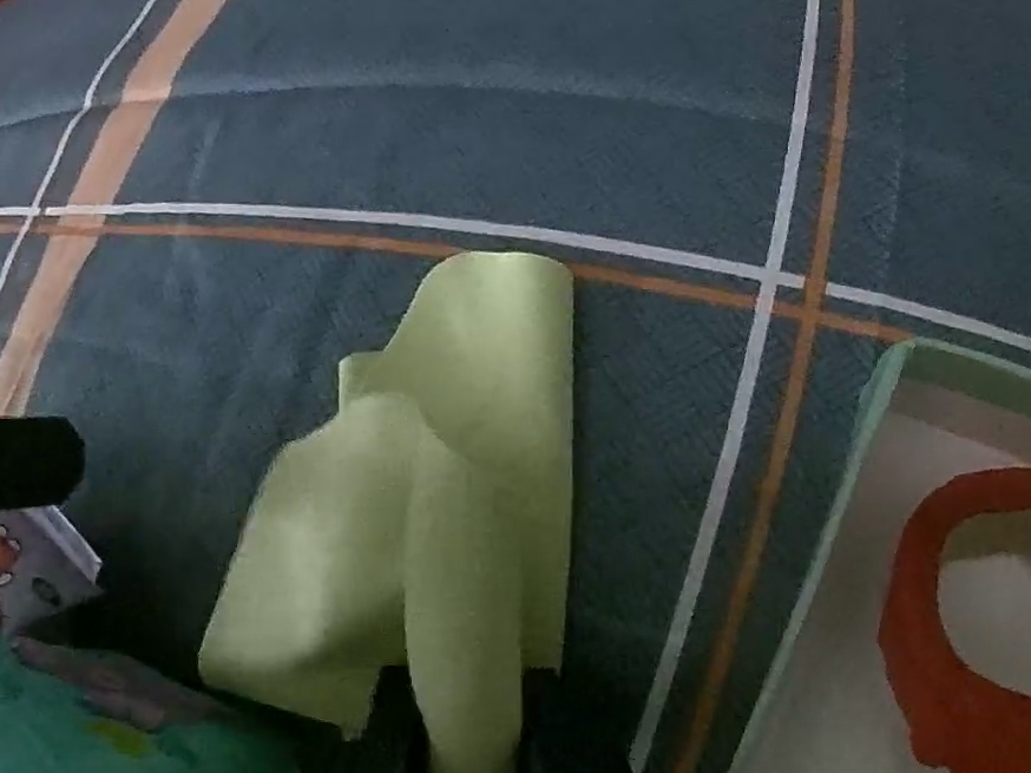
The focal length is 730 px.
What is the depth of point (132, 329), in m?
0.182
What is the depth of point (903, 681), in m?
0.094
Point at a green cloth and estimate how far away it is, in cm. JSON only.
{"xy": [408, 536], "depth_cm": 11.5}
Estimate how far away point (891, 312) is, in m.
0.124
